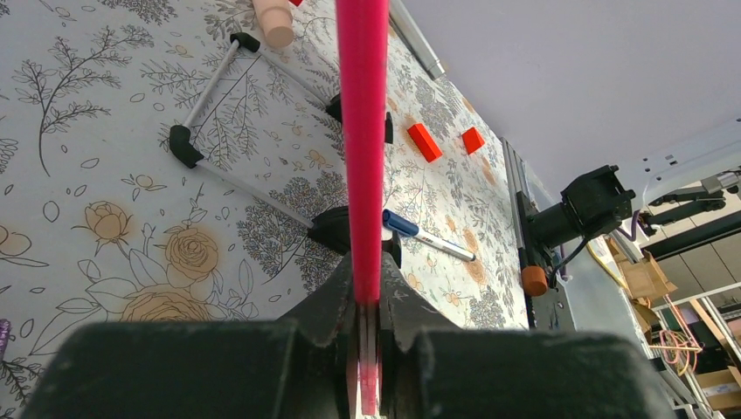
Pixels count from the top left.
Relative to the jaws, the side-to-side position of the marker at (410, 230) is 4 cm right.
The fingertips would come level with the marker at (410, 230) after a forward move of 13 cm.
